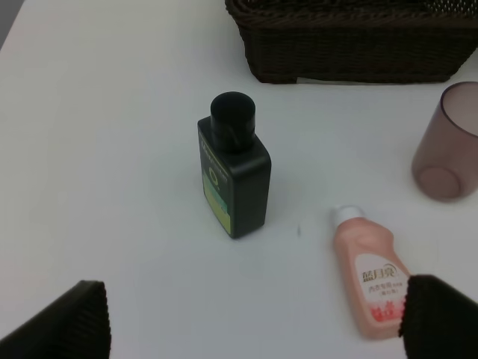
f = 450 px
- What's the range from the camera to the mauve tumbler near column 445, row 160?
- It's about 40.3 centimetres away.
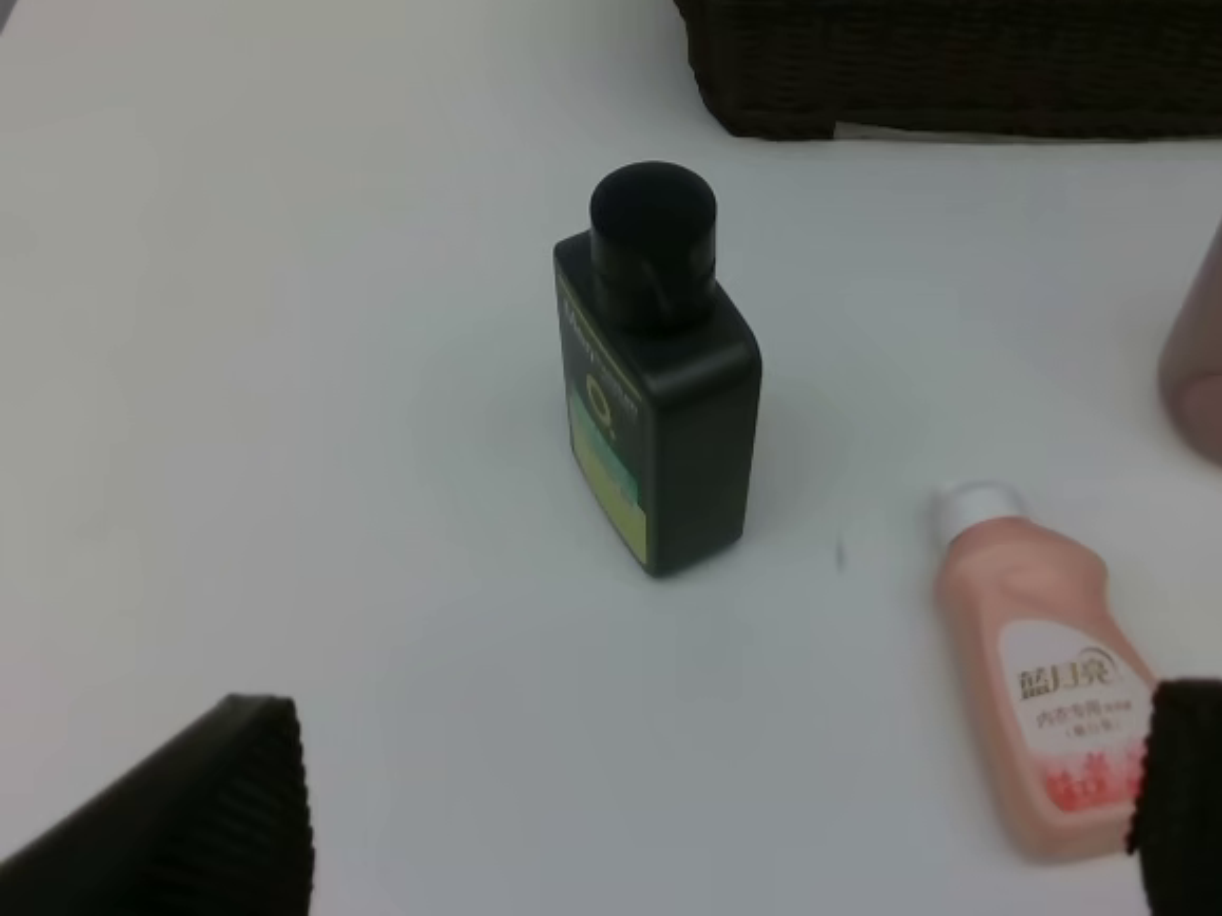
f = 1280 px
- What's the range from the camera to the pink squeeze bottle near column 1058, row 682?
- It's about 36.8 centimetres away.
